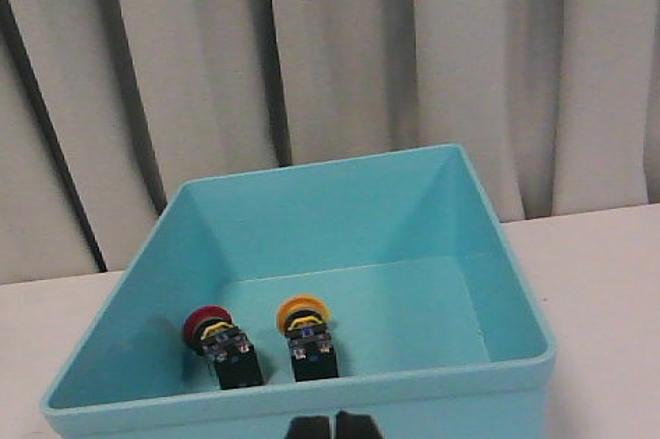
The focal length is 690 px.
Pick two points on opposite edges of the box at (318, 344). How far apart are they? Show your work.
True size: about 23.9 cm
Edge pixels: (65, 366), (545, 325)
Apparent size = sqrt((545 - 65)^2 + (366 - 325)^2) = 482 px
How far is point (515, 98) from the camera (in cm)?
62.1
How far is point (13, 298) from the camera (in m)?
0.686
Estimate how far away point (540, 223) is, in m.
0.653
